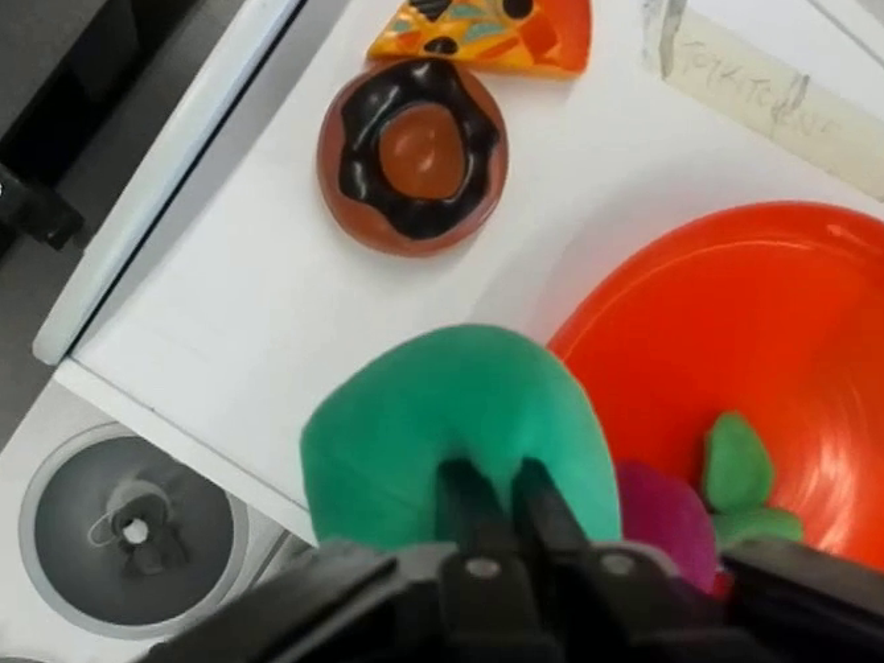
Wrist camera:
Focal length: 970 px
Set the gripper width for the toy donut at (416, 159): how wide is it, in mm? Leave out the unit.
58
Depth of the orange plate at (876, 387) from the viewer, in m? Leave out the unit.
0.347
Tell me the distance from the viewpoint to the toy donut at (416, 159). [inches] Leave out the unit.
11.5
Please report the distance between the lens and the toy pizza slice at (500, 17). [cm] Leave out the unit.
29.5
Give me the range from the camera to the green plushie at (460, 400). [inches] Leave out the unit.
6.9
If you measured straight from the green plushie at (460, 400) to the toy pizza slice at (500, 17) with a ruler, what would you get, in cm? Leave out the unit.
17.2
